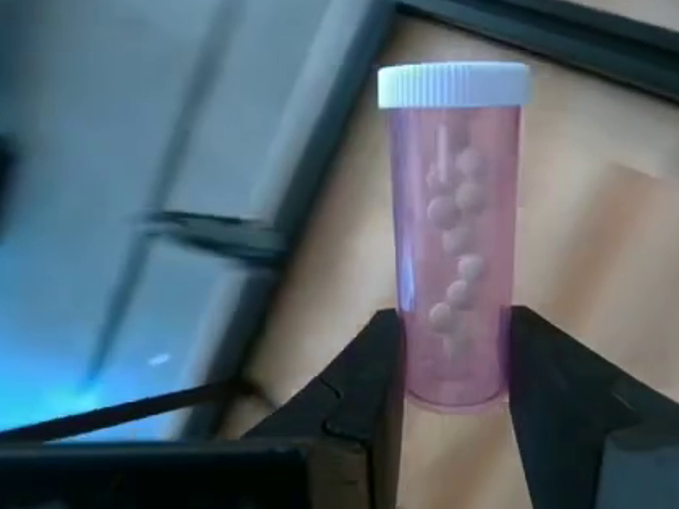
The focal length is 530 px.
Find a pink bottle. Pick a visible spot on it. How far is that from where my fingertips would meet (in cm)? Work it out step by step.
Where the fingertips would meet: at (455, 329), depth: about 10.9 cm
Pink bottle: at (451, 102), depth: about 8.4 cm
Ahead = object depth - fingertip depth = 8.4 - 10.9 = -2.5 cm
Right of the fingertips: about -0.3 cm
Down from the fingertips: about -4.0 cm
Distance = sqrt(ahead^2 + right^2 + down^2) = sqrt((-2.5)^2 + (-0.3)^2 + (-4.0)^2) = 4.7 cm
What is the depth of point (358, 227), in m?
0.27
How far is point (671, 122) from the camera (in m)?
0.20
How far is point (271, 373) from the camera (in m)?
0.29
